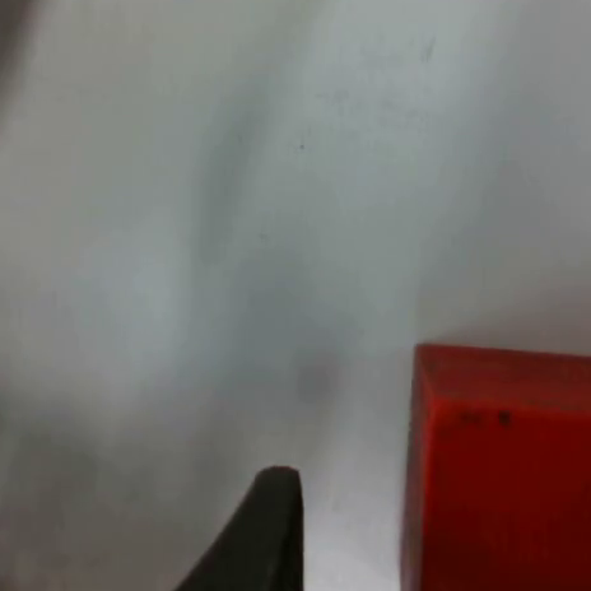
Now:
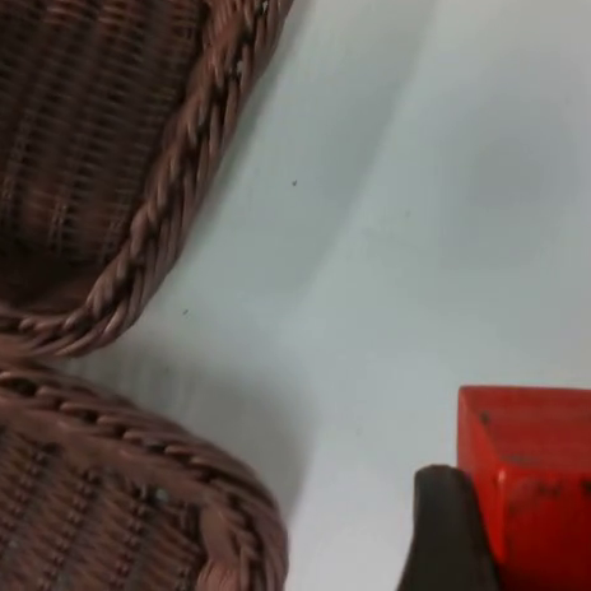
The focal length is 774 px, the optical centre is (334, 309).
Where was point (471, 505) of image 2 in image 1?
on the gripper
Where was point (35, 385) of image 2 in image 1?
out of view
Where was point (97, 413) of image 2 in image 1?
out of view
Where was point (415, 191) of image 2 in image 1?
[416, 8]
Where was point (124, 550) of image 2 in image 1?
out of view
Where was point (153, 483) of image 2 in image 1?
out of view
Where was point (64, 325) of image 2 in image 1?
out of view
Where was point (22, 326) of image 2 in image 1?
out of view
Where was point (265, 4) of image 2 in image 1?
out of view
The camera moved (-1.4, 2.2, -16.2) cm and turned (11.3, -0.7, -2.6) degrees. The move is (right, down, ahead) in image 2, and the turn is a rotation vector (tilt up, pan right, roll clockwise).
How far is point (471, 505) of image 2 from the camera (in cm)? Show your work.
Match in image 1: it moves with the camera, so can't triangulate
Depth: about 10.0 cm
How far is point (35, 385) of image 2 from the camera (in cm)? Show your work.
Match in image 1: out of view, so can't triangulate
Depth: about 25.9 cm
